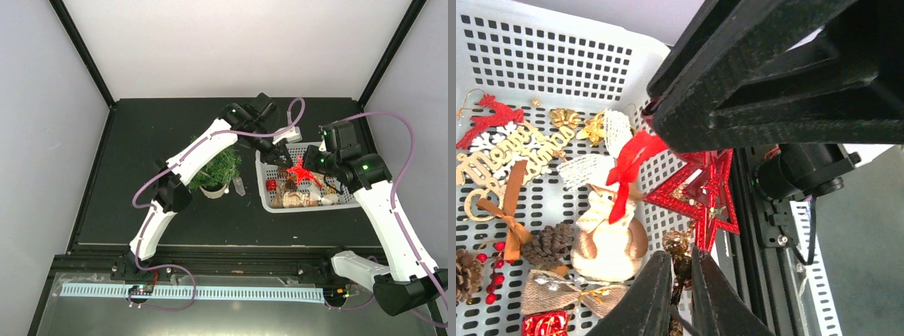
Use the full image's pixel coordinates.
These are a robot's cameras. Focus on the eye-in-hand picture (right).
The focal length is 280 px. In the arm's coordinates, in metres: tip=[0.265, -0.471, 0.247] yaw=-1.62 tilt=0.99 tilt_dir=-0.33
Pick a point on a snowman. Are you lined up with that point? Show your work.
Snowman: at (607, 235)
Spot straight below the gripper: (681, 265)
Offset right in the image ≈ 0.000 m
Offset up in the image ≈ 0.060 m
Image right, in the arm's axes = (cos(yaw), sin(yaw)) = (cos(-1.62), sin(-1.62)) = (-0.049, -0.999)
Image up, in the arm's axes = (-sin(yaw), cos(yaw)) = (0.999, -0.049)
Move = offset right · image right + offset up · image up = 0.000 · (-0.049, -0.999) + 0.060 · (0.999, -0.049) = (0.060, -0.003) m
New position = tip + move = (0.265, -0.471) + (0.060, -0.003) = (0.325, -0.474) m
Distance to move = √(0.060² + (-0.003)²) = 0.060 m
Lined up (within 0.02 m)? 0.060 ≥ 0.02, so no
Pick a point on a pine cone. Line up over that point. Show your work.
Pine cone: at (550, 241)
Spot straight below the gripper: (681, 265)
Offset right in the image ≈ -0.053 m
Offset up in the image ≈ 0.043 m
Image right, in the arm's axes = (cos(yaw), sin(yaw)) = (cos(-1.62), sin(-1.62)) = (-0.049, -0.999)
Image up, in the arm's axes = (-sin(yaw), cos(yaw)) = (0.999, -0.049)
Move = offset right · image right + offset up · image up = -0.053 · (-0.049, -0.999) + 0.043 · (0.999, -0.049) = (0.046, 0.051) m
New position = tip + move = (0.265, -0.471) + (0.046, 0.051) = (0.311, -0.420) m
Distance to move = √(0.046² + 0.051²) = 0.069 m
Lined up before the move (within 0.02 m)? 0.069 ≥ 0.02, so no
